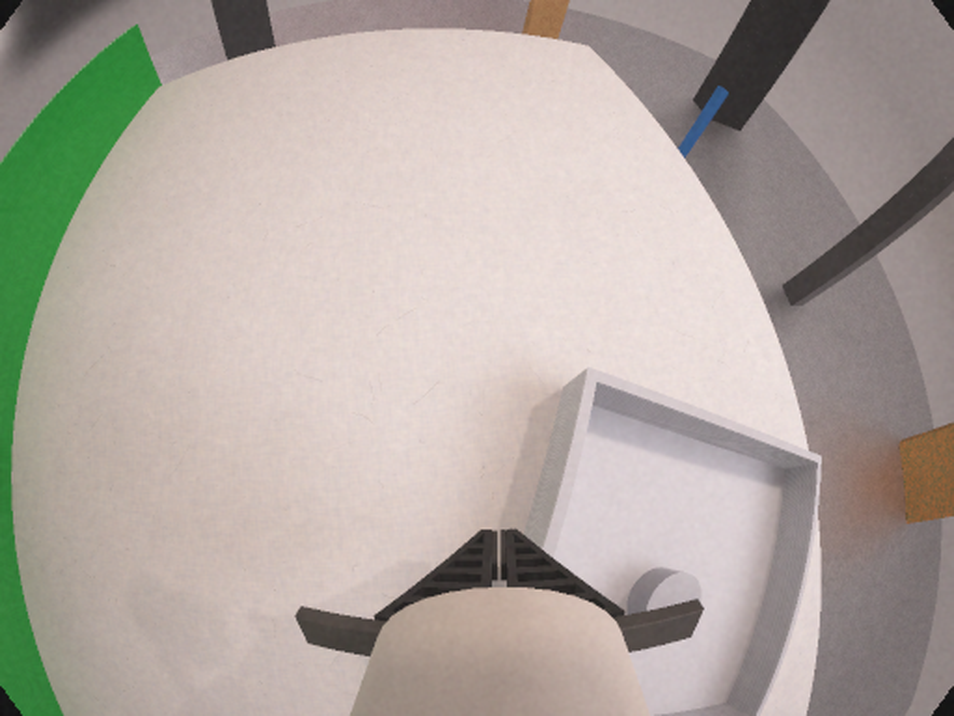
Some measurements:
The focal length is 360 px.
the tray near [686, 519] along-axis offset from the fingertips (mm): 66
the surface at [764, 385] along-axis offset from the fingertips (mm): 134
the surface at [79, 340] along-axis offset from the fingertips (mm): 41
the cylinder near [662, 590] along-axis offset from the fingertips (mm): 21
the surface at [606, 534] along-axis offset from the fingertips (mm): 55
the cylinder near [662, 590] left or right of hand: right
